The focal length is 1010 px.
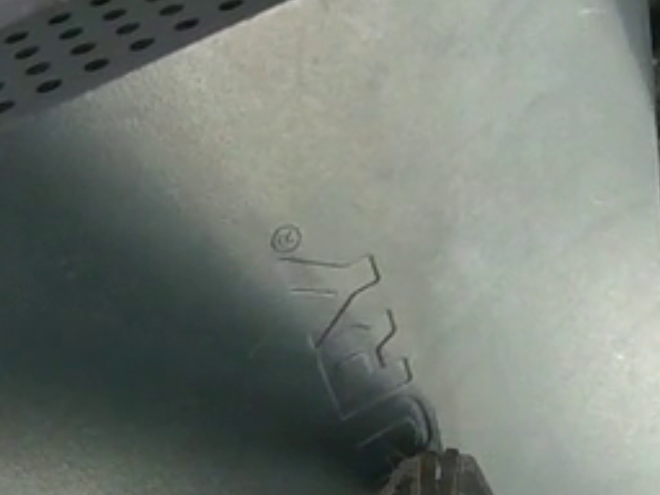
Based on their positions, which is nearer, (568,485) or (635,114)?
(635,114)

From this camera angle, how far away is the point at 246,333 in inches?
4.78

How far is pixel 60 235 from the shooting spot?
0.348ft

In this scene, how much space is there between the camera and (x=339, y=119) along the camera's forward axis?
0.374ft

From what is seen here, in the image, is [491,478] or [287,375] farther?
[491,478]

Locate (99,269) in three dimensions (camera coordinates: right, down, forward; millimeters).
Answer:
(-24, 3, 109)

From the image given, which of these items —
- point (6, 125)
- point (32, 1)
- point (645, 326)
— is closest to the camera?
point (6, 125)

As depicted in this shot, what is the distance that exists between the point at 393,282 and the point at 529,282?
22mm

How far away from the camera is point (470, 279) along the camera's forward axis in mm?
134

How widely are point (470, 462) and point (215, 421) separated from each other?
0.039m

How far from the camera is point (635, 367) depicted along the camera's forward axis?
0.518 feet

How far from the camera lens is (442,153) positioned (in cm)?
12.2

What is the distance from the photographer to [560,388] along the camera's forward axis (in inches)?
5.98

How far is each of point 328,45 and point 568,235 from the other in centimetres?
4.7

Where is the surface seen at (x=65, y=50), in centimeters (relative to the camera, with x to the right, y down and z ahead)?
(-2.7, -2.0, 11.0)

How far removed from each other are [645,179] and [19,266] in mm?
83

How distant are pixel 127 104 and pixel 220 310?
2.7 cm

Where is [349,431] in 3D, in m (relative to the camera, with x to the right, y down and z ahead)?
(0.003, 0.025, 0.136)

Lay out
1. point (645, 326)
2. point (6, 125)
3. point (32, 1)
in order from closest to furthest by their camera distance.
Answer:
point (6, 125)
point (32, 1)
point (645, 326)

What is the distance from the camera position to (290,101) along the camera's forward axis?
111 mm

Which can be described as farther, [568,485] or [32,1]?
[568,485]

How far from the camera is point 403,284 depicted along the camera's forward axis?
0.422ft

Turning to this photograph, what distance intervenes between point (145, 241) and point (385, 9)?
0.116ft
